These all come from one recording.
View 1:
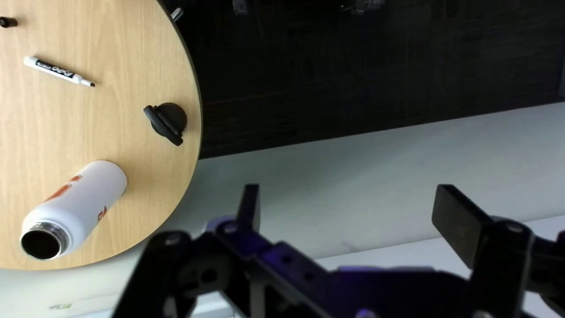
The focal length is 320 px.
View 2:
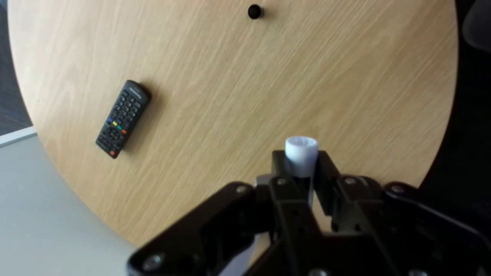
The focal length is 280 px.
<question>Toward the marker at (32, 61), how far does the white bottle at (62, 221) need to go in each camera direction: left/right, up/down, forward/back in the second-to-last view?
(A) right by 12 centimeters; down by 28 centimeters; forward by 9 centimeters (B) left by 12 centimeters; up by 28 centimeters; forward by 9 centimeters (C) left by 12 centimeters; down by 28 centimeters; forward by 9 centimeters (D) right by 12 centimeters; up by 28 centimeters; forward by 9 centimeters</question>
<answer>B</answer>
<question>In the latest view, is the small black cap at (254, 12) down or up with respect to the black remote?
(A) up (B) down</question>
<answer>A</answer>
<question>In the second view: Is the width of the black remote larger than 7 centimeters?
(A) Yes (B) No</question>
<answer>B</answer>
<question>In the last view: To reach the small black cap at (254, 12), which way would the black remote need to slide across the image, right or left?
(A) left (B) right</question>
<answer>B</answer>
